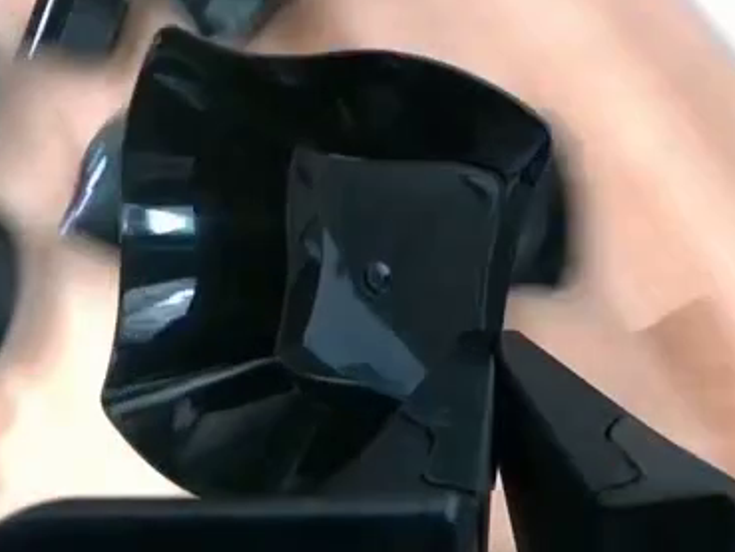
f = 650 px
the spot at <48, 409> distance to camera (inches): 15
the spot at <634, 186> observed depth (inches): 12
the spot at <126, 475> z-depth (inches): 14
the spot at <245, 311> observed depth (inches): 5
